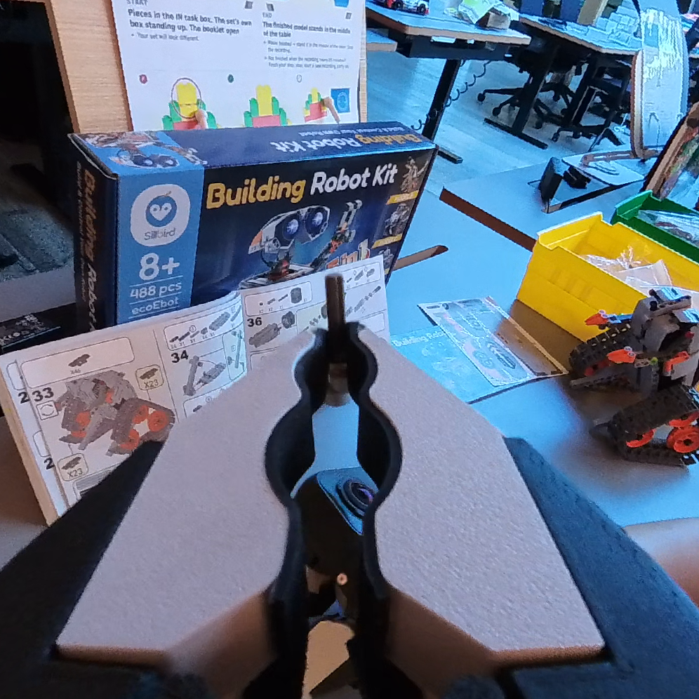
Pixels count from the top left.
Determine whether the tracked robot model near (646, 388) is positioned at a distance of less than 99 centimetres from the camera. Yep.
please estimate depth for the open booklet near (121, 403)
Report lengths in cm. 40.6 centimetres.
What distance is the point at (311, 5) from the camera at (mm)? 548 millimetres.
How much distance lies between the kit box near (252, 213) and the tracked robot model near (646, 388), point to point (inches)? 18.4 inches.
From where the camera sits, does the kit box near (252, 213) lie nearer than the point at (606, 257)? Yep.
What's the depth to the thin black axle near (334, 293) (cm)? 14.1 centimetres.
